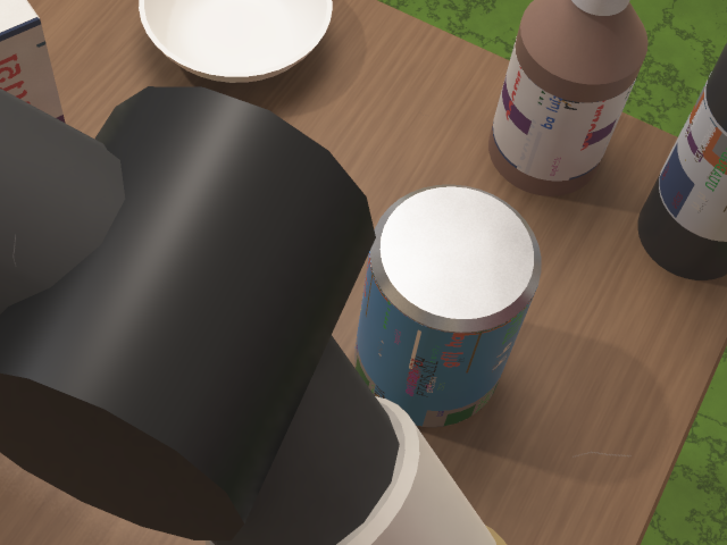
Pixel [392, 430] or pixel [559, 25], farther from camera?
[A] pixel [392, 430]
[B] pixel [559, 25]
B
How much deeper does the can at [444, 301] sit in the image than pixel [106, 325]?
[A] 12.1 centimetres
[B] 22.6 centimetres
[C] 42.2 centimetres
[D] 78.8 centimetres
B
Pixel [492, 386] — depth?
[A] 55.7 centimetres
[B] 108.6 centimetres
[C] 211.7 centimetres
A
